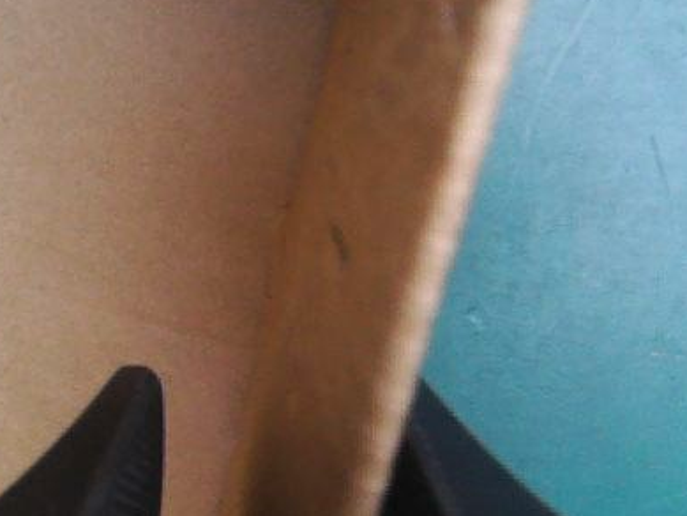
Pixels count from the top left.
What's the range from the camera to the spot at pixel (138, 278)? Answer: 0.174 metres
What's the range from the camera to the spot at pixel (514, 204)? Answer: 0.173 metres
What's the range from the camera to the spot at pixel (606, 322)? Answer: 0.180 metres
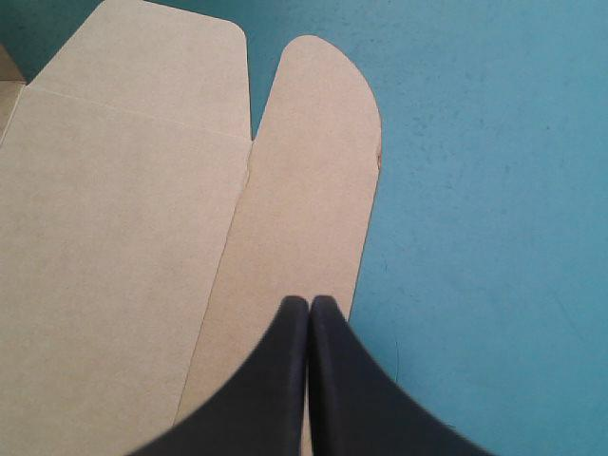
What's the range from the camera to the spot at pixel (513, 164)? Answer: 0.342 metres
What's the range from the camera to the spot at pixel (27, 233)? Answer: 0.351 metres
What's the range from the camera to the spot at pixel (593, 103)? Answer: 0.349 metres
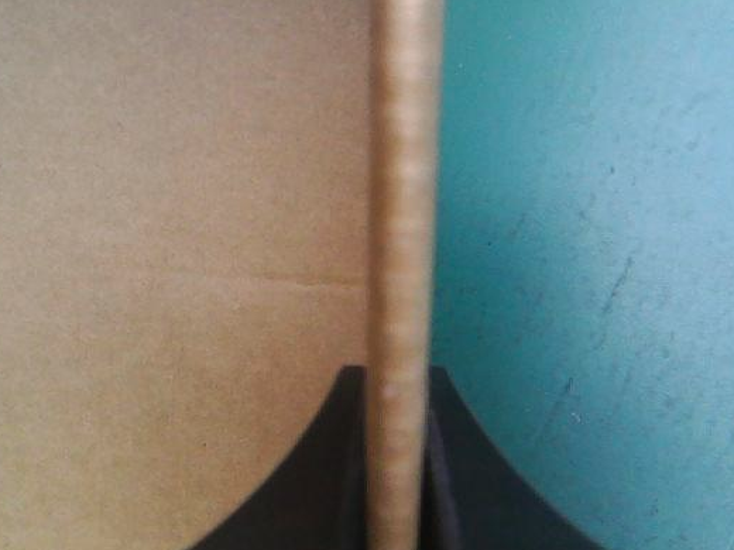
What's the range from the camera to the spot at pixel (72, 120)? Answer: 0.164 metres
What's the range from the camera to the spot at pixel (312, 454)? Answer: 0.090 metres
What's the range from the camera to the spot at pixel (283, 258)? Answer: 0.165 metres
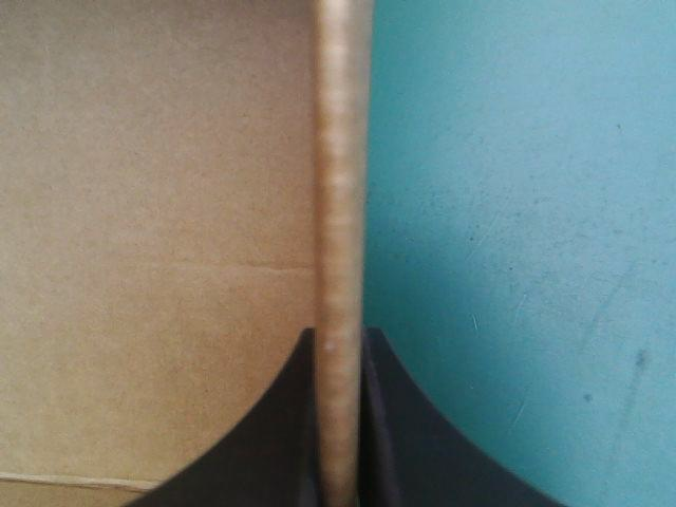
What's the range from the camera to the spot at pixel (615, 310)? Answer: 0.318 metres
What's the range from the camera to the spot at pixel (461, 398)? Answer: 0.333 metres
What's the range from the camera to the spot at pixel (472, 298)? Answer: 0.344 metres
